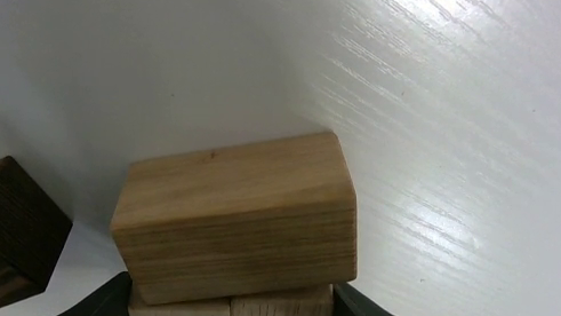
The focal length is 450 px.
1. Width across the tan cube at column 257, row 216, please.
4.0 cm
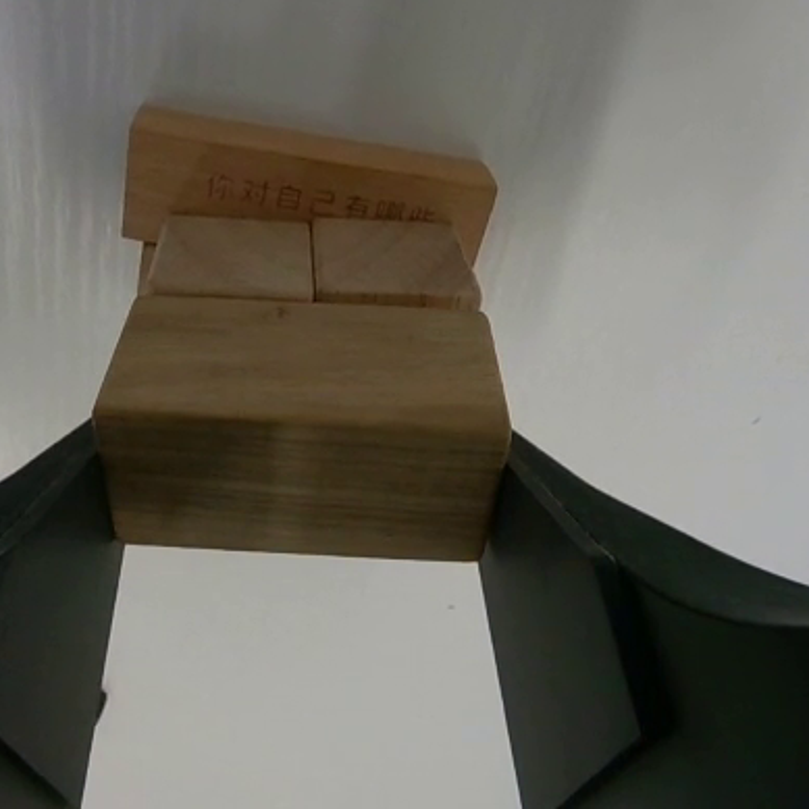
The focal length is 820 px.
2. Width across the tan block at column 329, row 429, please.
4.0 cm
